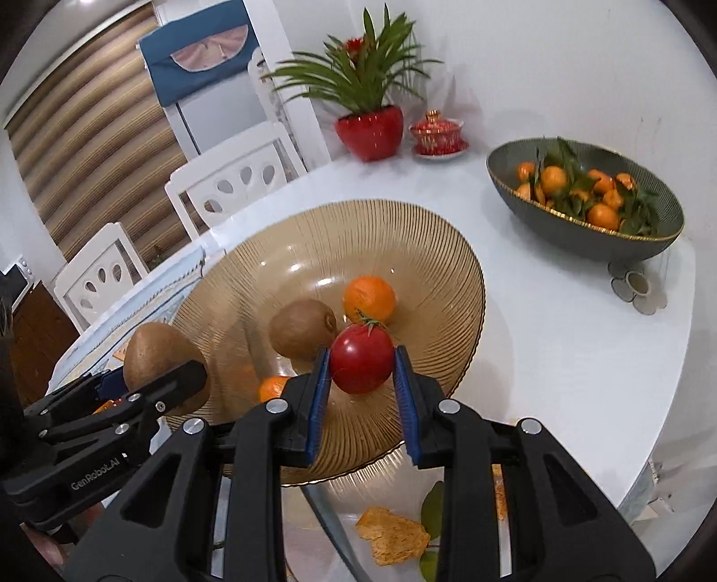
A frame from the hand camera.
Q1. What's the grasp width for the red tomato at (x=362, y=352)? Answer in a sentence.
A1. The estimated width of the red tomato at (x=362, y=352) is 2.7 centimeters.

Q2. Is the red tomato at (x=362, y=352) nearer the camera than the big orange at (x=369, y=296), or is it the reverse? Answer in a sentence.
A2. For the red tomato at (x=362, y=352) versus the big orange at (x=369, y=296), closer to the camera is the red tomato.

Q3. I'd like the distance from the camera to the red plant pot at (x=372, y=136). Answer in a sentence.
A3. Along the camera's viewing axis, the red plant pot at (x=372, y=136) is 52.0 centimeters out.

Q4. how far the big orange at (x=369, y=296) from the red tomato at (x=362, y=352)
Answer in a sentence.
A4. The big orange at (x=369, y=296) and the red tomato at (x=362, y=352) sit about 11.6 centimeters from each other.

